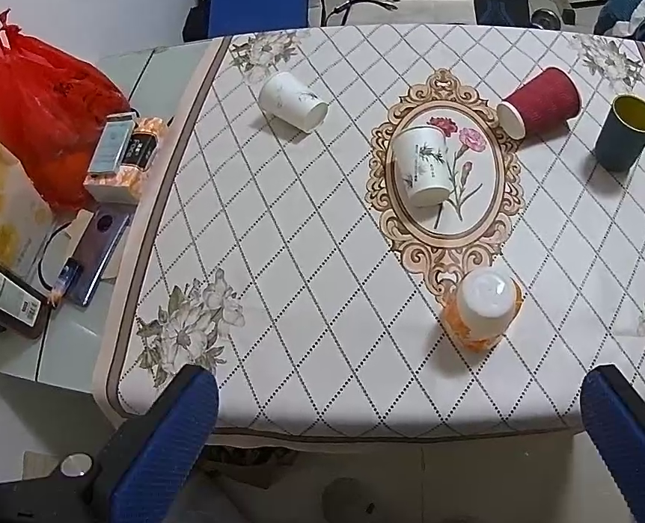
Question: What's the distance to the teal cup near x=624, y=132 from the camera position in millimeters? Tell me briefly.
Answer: The teal cup near x=624, y=132 has a depth from the camera of 506 millimeters.

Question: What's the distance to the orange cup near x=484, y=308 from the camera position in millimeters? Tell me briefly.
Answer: The orange cup near x=484, y=308 has a depth from the camera of 437 millimeters.

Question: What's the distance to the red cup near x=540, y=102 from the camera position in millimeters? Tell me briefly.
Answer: The red cup near x=540, y=102 has a depth from the camera of 577 millimeters.

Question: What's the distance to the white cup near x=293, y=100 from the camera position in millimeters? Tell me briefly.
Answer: The white cup near x=293, y=100 has a depth from the camera of 658 millimeters.

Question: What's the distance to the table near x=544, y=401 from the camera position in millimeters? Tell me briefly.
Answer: The table near x=544, y=401 has a depth from the camera of 467 millimeters.

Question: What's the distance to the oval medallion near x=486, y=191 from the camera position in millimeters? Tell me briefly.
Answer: The oval medallion near x=486, y=191 has a depth from the camera of 602 millimeters.

